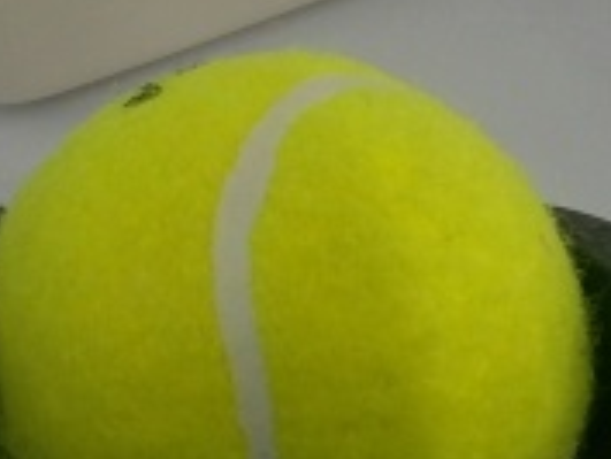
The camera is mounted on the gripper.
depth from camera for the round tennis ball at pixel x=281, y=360 roughly 6.5 cm
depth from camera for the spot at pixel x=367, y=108 roughly 7.5 cm
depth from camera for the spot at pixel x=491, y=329 roughly 7.1 cm
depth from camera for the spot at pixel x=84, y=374 roughly 6.7 cm
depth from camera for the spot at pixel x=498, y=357 roughly 7.1 cm
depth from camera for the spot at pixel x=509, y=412 roughly 7.1 cm
